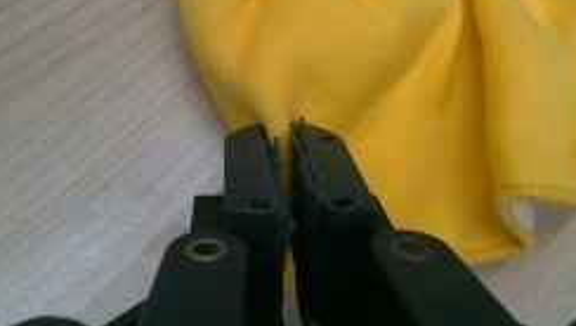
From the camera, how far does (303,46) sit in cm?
10.0

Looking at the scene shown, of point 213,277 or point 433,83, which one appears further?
point 433,83

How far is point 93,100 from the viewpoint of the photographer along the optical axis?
0.115m

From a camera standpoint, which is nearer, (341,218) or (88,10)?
(341,218)

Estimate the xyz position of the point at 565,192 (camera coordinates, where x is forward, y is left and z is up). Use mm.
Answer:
(100, -50, -5)

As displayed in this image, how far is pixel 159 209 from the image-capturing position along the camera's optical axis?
0.110 metres

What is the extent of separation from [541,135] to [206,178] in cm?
6.7

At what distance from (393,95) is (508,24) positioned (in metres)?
0.028

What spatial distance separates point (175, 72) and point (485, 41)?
0.225 ft

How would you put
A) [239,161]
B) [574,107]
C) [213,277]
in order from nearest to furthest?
[213,277] → [239,161] → [574,107]

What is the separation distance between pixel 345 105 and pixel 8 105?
7.5 centimetres

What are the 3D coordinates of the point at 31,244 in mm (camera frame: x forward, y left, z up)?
(102, 54, -17)

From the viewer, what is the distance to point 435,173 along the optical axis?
0.105m

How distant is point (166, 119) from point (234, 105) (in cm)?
2.5

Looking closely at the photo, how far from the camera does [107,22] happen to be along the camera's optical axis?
0.121 metres

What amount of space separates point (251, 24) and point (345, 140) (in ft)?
0.100

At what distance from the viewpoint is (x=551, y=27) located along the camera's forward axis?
0.121 m

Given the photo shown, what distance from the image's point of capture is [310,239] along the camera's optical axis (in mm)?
80

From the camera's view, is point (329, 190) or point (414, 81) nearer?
point (329, 190)

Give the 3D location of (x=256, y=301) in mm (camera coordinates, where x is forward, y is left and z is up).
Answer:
(78, 5, -21)

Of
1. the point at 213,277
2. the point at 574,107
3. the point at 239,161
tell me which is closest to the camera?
the point at 213,277

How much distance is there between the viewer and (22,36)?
0.116 metres

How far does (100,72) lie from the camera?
0.117 m
